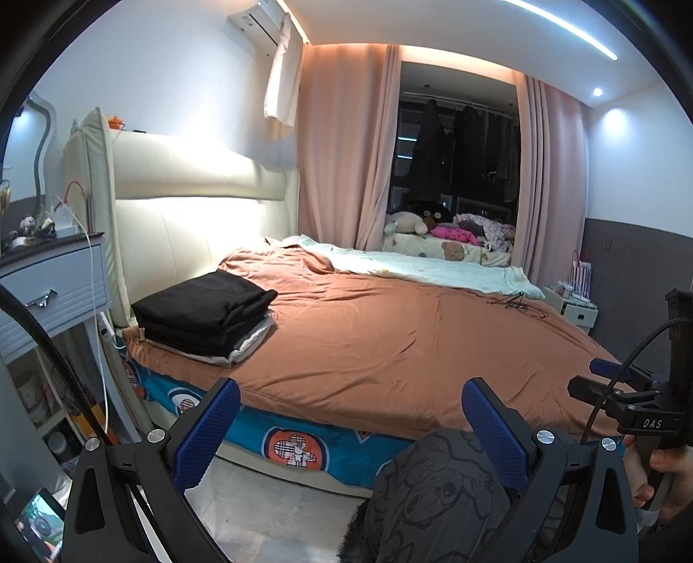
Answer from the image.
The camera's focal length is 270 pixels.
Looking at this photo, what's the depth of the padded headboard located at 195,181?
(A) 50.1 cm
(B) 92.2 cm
(B) 92.2 cm
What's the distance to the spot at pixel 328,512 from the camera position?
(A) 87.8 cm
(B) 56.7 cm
(B) 56.7 cm
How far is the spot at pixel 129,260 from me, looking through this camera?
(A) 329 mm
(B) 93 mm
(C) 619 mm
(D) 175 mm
(C) 619 mm
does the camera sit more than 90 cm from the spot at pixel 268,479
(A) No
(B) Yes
(A) No
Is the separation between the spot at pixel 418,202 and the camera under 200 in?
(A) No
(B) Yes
(B) Yes
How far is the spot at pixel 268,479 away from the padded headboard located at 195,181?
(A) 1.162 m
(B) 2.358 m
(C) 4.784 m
(A) 1.162 m
